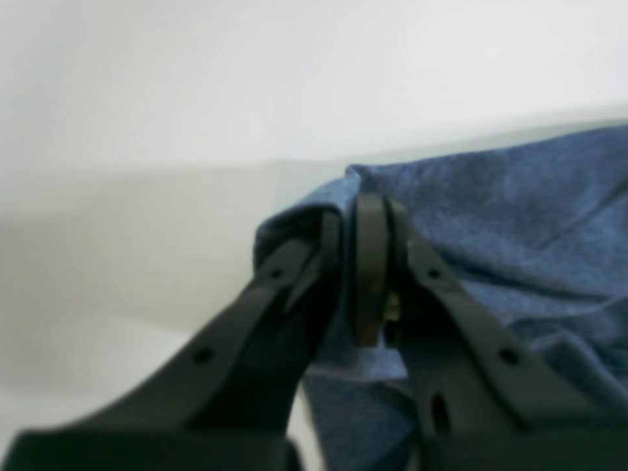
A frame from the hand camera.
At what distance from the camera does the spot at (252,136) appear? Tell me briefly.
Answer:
From the lens, the spot at (252,136) is about 14 cm away.
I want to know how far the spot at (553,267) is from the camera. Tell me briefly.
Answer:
The spot at (553,267) appears at a camera distance of 12 cm.
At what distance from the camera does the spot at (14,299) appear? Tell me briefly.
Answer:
Along the camera's viewing axis, the spot at (14,299) is 15 cm out.
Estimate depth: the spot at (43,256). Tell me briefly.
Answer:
The spot at (43,256) has a depth from the camera of 15 cm.
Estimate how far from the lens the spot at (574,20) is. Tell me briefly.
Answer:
From the lens, the spot at (574,20) is about 13 cm away.
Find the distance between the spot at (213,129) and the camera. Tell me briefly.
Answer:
Looking through the camera, the spot at (213,129) is about 14 cm away.
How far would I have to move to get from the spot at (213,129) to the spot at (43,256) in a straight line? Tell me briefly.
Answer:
The spot at (213,129) and the spot at (43,256) sit about 8 cm from each other.
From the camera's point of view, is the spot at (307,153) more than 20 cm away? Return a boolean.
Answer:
false
